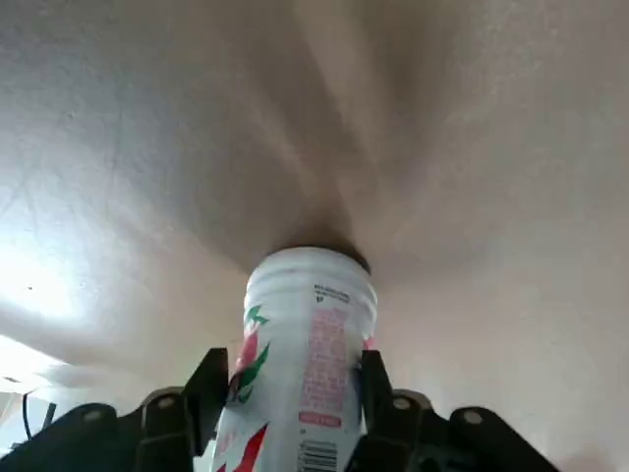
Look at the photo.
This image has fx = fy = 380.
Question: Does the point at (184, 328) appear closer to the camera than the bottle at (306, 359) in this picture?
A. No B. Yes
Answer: A

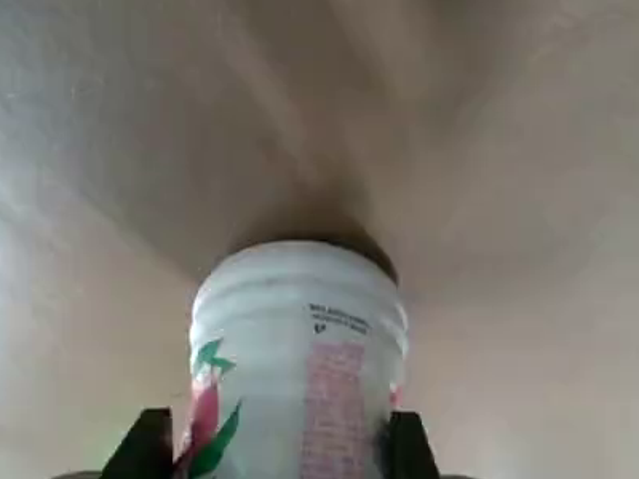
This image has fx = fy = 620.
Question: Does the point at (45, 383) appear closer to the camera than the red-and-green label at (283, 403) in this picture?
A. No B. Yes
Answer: A

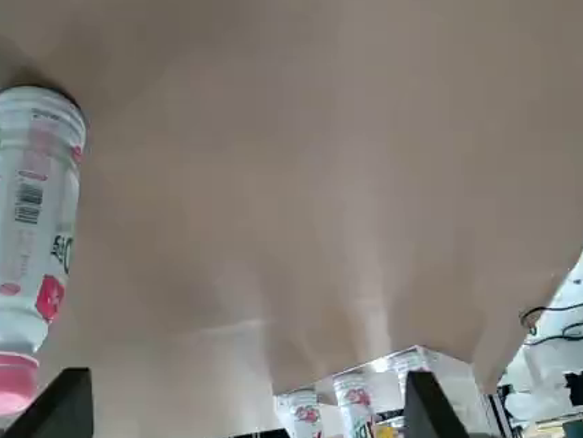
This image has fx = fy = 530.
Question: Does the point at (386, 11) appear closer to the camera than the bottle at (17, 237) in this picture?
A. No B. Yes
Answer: A

